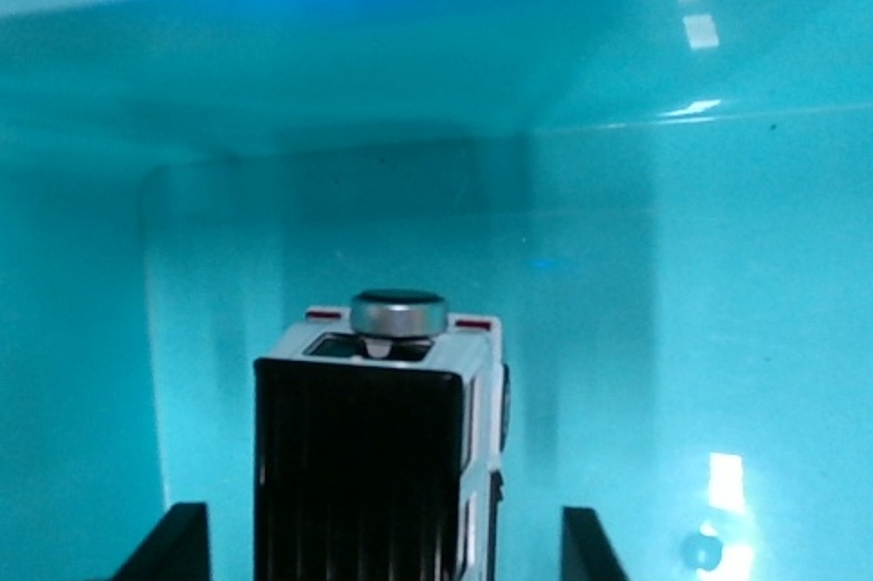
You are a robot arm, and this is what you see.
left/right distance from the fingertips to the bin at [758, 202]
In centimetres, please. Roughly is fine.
Right by 9 cm.

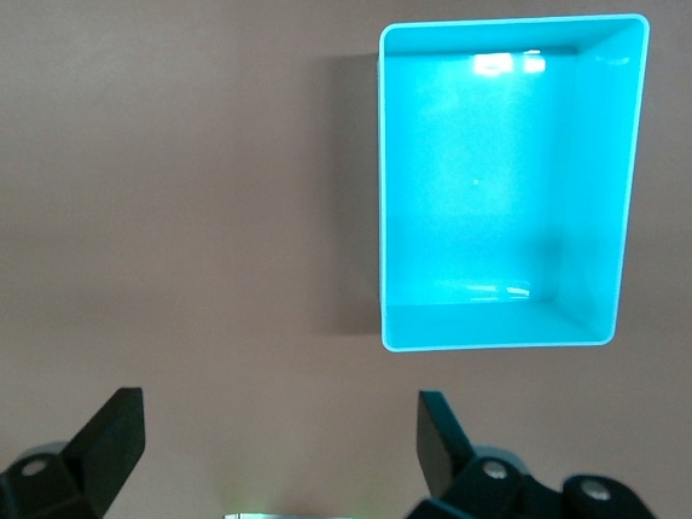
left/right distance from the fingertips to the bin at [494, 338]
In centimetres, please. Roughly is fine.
Right by 20 cm.

